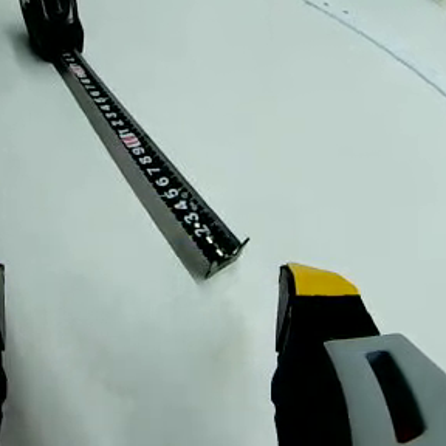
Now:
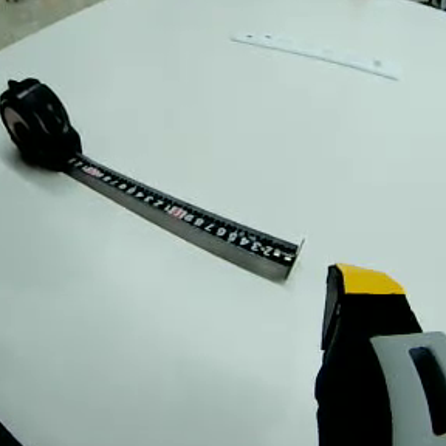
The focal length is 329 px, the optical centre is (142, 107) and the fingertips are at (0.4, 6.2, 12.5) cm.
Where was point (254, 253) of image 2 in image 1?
[184, 226]
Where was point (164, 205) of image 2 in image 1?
[123, 127]
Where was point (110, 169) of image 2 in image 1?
[95, 74]
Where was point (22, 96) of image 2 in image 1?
out of view
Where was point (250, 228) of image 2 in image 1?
[196, 193]
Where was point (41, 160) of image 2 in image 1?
[37, 46]
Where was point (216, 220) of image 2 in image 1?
[165, 166]
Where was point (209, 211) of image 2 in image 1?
[164, 153]
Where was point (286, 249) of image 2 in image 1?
[224, 240]
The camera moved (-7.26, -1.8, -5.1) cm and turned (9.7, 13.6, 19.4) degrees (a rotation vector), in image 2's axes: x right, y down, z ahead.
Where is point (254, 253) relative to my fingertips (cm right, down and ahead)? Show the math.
In image 1: (184, 226)
Lens distortion: too large to triangulate
Depth ≈ 21.0 cm
Right of the camera ≈ 8.1 cm
Down from the camera ≈ 10.5 cm
From the fingertips = (right, down, depth) - fingertips = (8.1, 10.5, 21.0) - (0.4, 6.2, 12.5) = (7.7, 4.3, 8.5) cm
Between the fingers? no
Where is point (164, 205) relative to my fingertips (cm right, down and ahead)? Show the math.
In image 1: (123, 127)
Lens distortion: small
Corrected for the turn = (123, 127) rotated by (-9.7, -13.6, -19.4) degrees = (60, 205)
Disparity in x = 60 - 164 = -104 px
Pixels from centre = 60 - 142 = -82 px
Depth = (focal length * move right - pixels from centre * move ahead) / disparity = (329 * (-7.26) - (-82) * (-5.1)) / (-104) = (-2388.54 - 418.2) / (-104) = -2806.74 / (-104) = 27.0 cm
Right of the camera ≈ 1.9 cm
Down from the camera ≈ 8.3 cm
From the fingertips = (right, down, depth) - fingertips = (1.9, 8.3, 27.0) - (0.4, 6.2, 12.5) = (1.5, 2.1, 14.5) cm
Between the fingers? no
